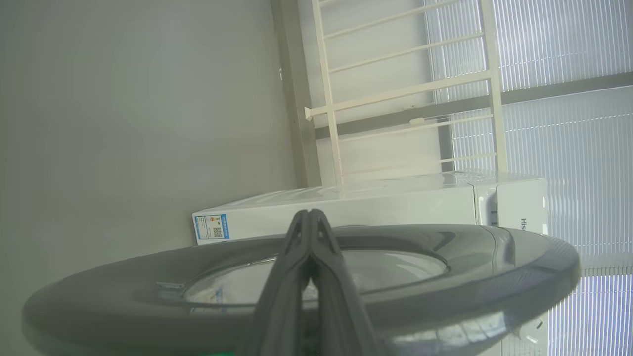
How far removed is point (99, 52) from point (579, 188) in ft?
5.70

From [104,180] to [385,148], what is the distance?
1149mm

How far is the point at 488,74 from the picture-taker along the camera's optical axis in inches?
36.97

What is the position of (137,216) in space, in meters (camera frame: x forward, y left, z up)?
(0.540, 0.416, -0.055)

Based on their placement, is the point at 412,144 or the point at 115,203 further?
the point at 412,144

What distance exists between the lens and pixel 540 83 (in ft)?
3.22

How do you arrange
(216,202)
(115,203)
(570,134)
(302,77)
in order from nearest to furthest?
(115,203)
(216,202)
(570,134)
(302,77)

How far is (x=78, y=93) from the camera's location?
451 millimetres

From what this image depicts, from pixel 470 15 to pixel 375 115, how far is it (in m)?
0.58

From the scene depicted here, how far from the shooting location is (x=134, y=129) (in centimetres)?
55.6

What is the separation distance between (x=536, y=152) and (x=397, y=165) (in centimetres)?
59.8

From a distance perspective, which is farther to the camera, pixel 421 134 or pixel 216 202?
pixel 421 134

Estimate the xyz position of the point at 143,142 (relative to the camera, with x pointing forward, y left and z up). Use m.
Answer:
(0.574, 0.429, 0.123)

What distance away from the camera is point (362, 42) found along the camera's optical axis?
3.909ft

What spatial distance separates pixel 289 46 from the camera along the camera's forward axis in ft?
4.23

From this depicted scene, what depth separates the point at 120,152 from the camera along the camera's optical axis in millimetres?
520

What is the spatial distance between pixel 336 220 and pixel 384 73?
0.99m

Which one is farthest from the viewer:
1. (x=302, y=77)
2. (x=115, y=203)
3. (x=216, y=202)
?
(x=302, y=77)

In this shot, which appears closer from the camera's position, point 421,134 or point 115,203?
point 115,203

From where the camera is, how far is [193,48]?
2.503 feet

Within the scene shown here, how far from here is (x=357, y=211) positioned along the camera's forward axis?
508 millimetres

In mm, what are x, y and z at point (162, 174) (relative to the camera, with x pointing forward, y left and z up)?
(614, 405, 47)

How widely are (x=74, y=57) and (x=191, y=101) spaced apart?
30.5 centimetres
